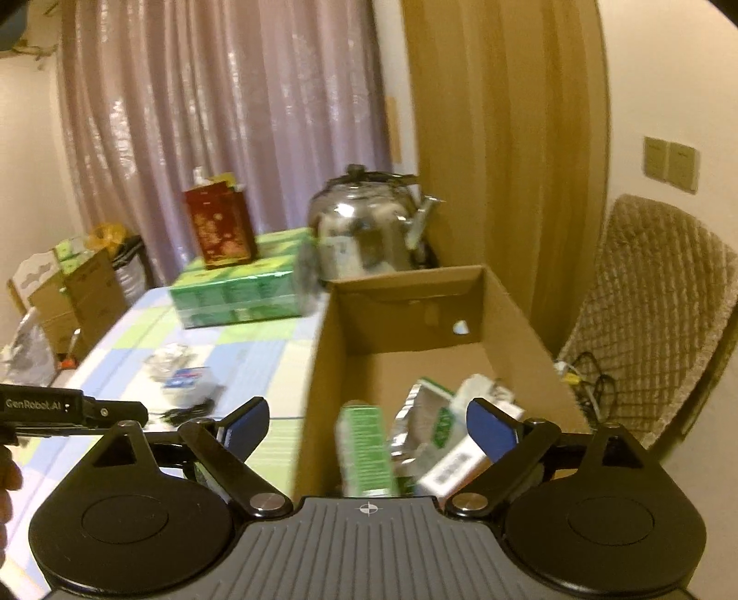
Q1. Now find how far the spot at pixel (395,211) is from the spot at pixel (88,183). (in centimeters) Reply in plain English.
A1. Just about 190.7 cm.

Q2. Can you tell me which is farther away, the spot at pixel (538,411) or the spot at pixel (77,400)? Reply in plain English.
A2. The spot at pixel (538,411) is more distant.

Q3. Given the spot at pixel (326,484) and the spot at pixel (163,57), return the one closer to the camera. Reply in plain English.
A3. The spot at pixel (326,484) is the nearer one.

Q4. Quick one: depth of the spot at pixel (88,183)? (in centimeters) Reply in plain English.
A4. 138.0 cm, roughly.

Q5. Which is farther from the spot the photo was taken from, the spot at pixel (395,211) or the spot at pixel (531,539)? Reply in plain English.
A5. The spot at pixel (395,211) is further.

